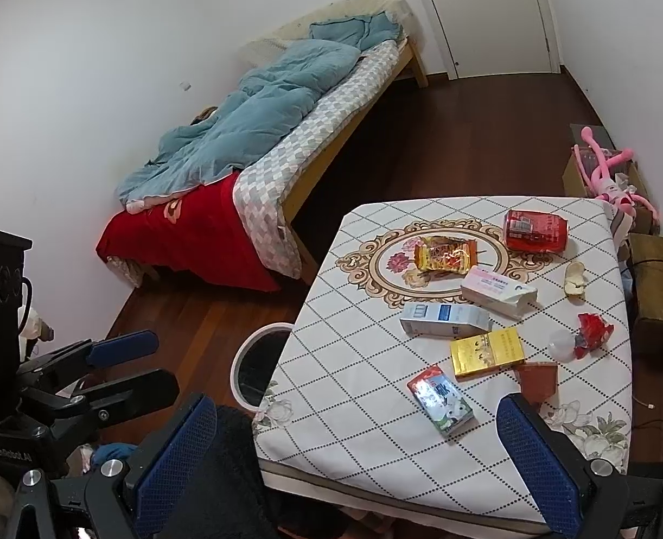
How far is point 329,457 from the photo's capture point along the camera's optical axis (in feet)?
1.363

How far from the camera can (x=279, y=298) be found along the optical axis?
135.3cm

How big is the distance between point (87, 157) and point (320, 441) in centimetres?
219.1

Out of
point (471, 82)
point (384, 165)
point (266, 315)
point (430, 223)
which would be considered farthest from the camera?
point (471, 82)

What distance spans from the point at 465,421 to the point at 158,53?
2895 mm

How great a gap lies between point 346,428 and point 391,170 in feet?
4.704

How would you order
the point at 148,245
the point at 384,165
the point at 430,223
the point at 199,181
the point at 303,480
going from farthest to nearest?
the point at 384,165 > the point at 148,245 > the point at 199,181 > the point at 430,223 > the point at 303,480

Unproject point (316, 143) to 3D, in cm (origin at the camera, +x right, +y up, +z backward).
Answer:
(-5.6, 43.7, -110.7)

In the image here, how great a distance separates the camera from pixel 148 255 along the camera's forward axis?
1561mm

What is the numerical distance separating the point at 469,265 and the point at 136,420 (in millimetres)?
1537

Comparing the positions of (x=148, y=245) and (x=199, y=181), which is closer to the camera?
(x=199, y=181)

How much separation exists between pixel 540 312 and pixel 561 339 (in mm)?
68

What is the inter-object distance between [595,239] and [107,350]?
66.5 centimetres

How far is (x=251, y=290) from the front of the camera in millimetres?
1472

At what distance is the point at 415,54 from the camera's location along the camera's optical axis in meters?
2.142

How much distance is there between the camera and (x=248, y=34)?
95.42 inches

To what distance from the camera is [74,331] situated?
161.0cm

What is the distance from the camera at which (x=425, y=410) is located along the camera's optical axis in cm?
38.4

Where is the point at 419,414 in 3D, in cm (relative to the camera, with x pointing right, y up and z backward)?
(11.5, -19.2, -40.4)

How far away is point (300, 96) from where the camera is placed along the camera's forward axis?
1.262 metres

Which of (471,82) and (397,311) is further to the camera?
(471,82)

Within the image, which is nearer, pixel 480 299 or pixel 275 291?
pixel 480 299

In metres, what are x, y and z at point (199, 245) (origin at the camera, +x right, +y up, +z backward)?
(-0.527, 0.104, -1.266)
